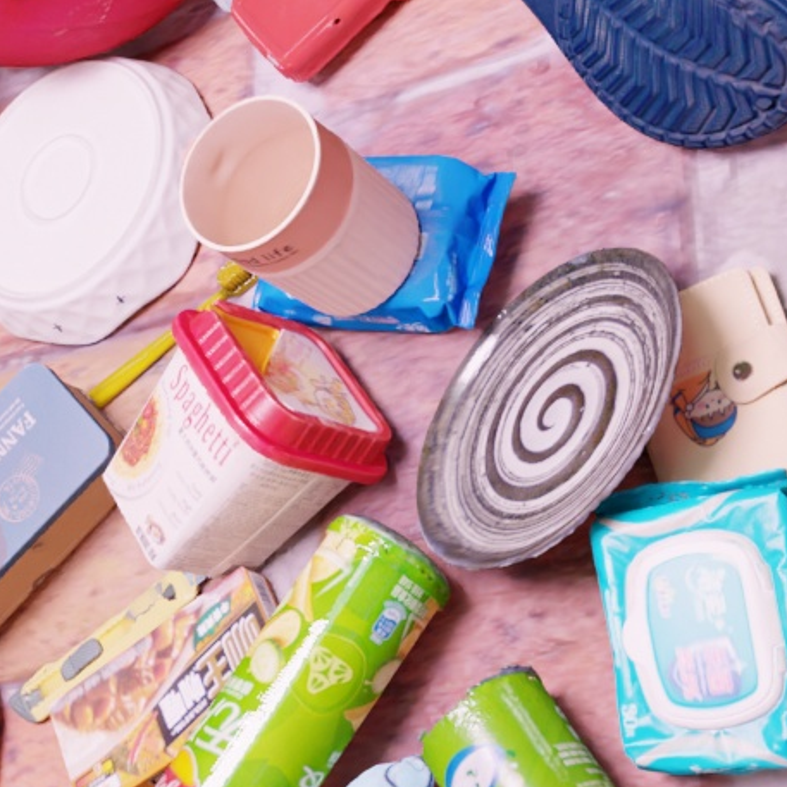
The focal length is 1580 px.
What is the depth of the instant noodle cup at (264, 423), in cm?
86.2
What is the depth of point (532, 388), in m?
0.762
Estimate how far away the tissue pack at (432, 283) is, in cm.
87.8
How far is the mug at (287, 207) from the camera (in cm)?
82.0
